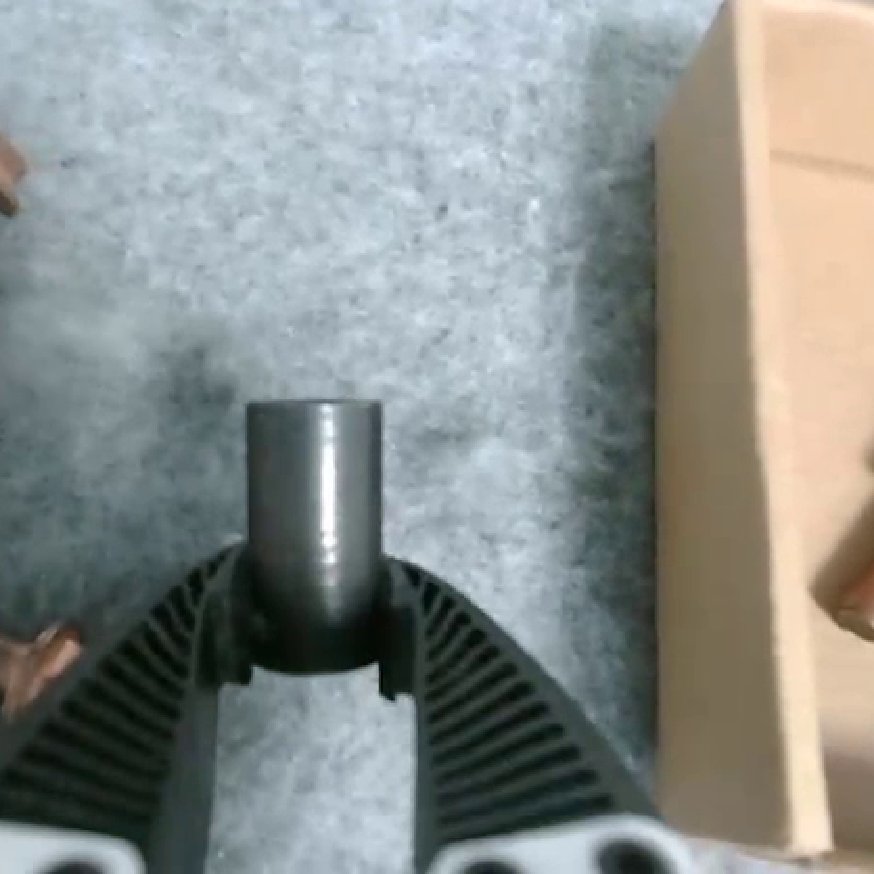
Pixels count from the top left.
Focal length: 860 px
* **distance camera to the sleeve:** 116mm.
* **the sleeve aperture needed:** 18mm.
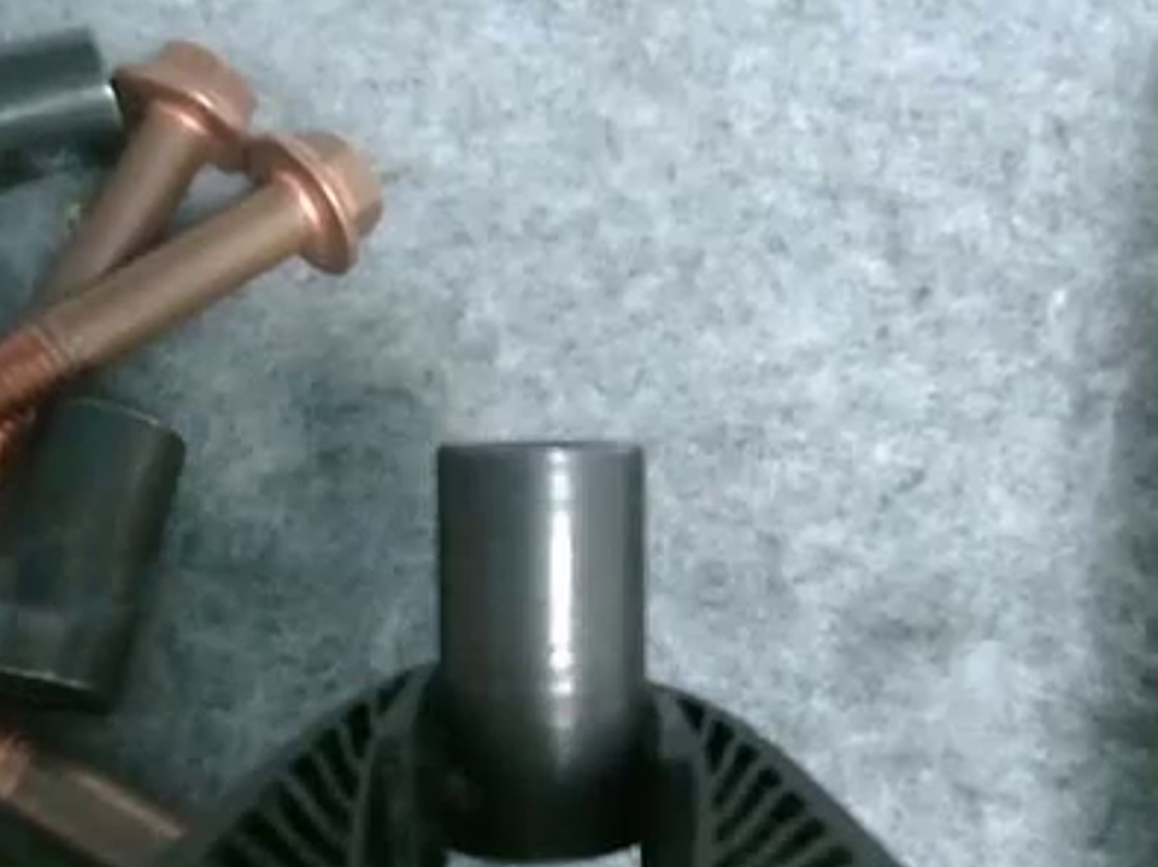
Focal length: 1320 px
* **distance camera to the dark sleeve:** 114mm.
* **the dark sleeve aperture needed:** 18mm.
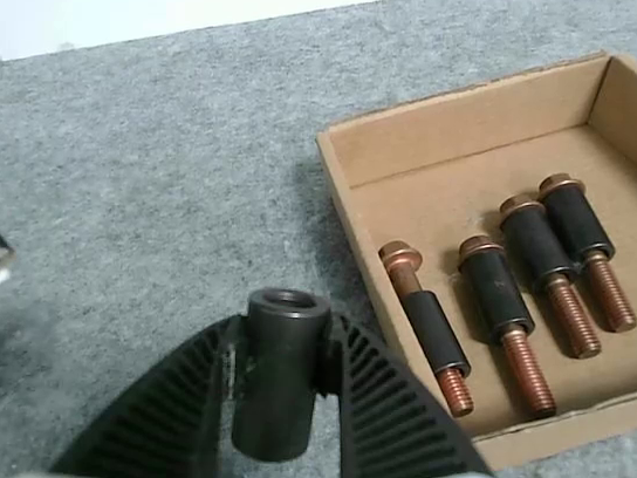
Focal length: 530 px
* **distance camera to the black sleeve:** 120mm.
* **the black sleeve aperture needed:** 21mm.
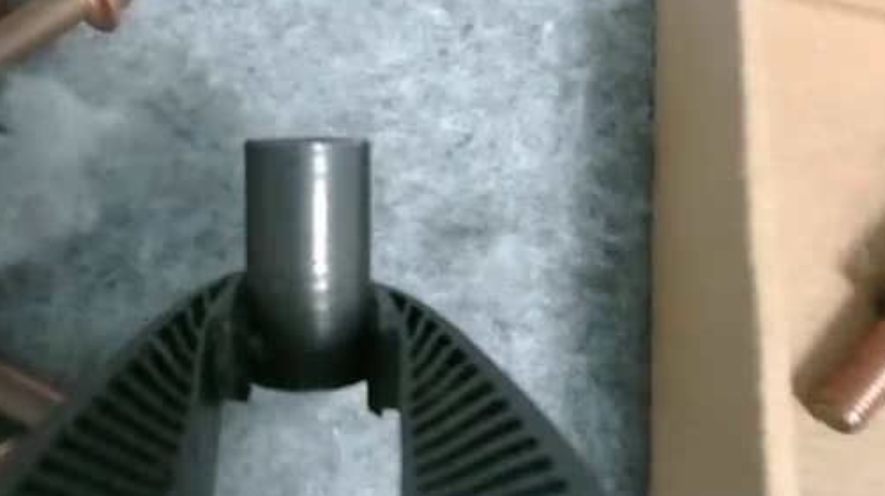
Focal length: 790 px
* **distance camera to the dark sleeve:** 114mm.
